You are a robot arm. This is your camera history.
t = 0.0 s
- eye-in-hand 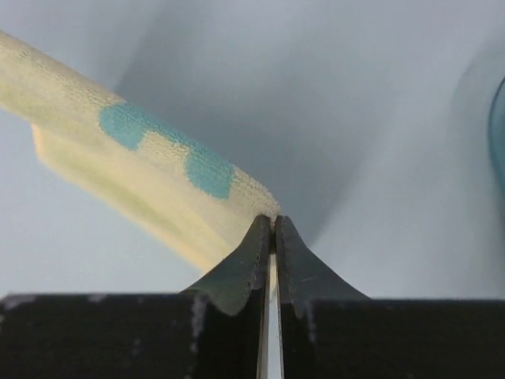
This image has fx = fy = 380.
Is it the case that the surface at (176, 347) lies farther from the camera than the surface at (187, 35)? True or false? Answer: false
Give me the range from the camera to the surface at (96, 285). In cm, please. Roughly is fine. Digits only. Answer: 37
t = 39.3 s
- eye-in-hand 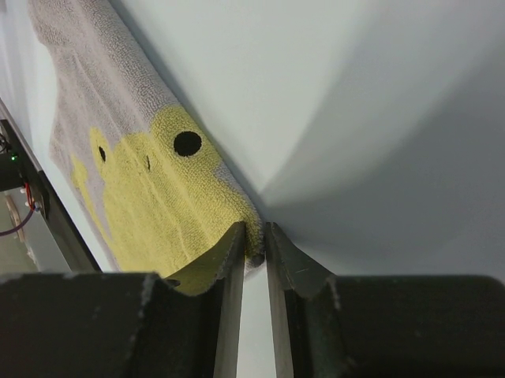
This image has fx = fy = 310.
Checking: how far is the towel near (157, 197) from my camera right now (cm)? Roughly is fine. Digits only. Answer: 20
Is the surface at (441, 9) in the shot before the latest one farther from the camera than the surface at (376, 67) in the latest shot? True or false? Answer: true
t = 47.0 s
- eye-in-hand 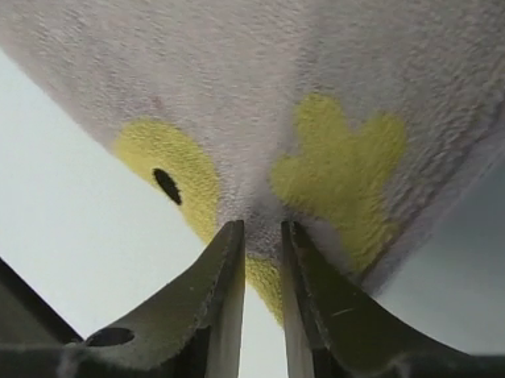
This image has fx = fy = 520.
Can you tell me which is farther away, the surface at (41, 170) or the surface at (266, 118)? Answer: surface at (41, 170)
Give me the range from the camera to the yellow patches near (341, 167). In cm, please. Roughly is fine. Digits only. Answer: 14
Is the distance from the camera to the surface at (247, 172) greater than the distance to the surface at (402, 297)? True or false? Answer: true
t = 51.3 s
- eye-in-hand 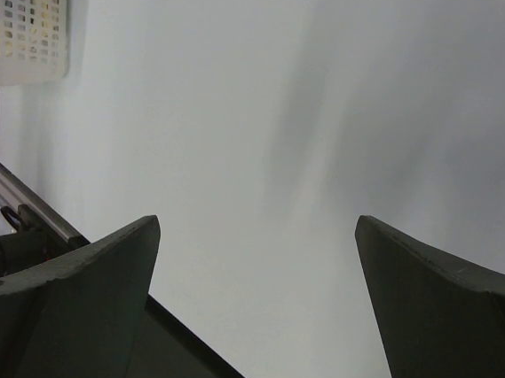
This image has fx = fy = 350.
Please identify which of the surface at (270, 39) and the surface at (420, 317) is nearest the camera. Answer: surface at (420, 317)
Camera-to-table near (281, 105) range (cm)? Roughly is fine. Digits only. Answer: 25
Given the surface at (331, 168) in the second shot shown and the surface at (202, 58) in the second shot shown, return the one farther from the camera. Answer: surface at (202, 58) in the second shot shown
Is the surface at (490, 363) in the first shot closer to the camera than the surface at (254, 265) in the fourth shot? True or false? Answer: true
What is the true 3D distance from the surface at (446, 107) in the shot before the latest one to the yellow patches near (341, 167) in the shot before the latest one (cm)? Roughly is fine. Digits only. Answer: 3
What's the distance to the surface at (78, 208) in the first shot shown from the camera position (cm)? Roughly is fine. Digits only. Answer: 38
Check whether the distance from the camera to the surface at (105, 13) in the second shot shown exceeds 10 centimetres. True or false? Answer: true
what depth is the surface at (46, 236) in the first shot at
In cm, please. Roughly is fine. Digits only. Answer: 39
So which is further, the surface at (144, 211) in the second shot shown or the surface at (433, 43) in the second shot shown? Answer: surface at (144, 211) in the second shot shown
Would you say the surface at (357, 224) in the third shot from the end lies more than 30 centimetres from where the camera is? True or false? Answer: false
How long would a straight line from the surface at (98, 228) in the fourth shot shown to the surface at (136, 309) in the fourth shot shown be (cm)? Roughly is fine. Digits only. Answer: 36
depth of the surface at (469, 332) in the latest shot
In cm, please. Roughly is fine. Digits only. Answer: 7
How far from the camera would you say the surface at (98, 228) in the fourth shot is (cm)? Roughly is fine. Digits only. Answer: 44
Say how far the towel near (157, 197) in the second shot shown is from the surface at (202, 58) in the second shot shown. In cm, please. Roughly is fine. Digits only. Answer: 9
